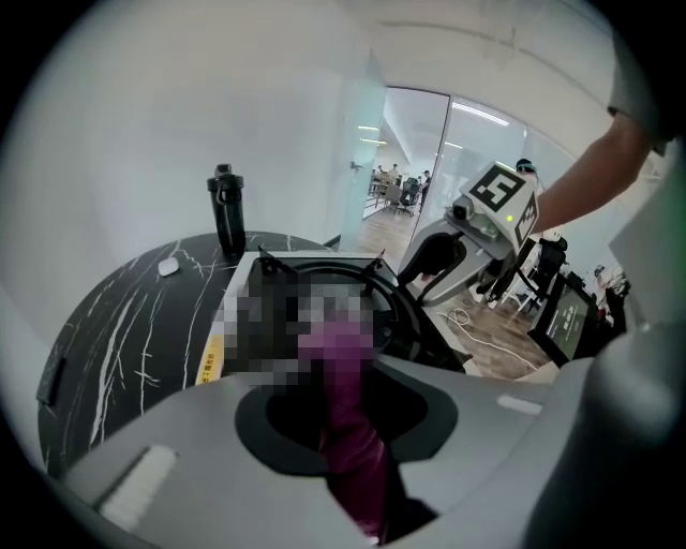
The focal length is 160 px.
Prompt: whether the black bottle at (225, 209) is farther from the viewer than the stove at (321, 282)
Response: yes

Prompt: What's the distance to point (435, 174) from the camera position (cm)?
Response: 196.0

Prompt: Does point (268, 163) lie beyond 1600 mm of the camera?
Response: no

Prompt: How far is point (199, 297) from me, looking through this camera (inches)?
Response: 9.6

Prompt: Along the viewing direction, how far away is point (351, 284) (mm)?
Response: 201

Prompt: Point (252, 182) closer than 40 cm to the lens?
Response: no

